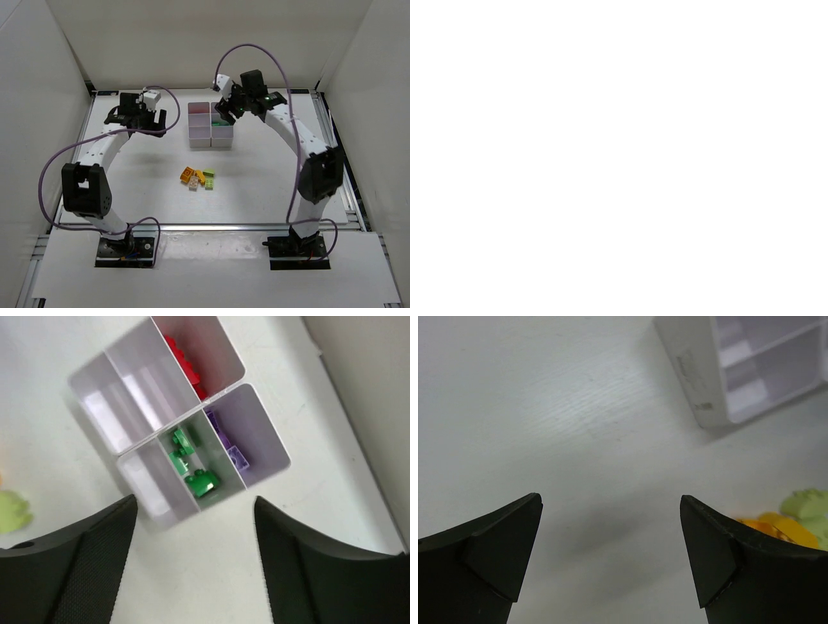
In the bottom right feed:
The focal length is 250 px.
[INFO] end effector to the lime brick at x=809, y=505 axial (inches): 2.8
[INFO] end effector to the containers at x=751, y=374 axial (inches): 7.4
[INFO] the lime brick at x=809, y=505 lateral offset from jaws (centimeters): right 22.3
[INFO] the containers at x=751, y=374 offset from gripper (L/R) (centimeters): right 15.7
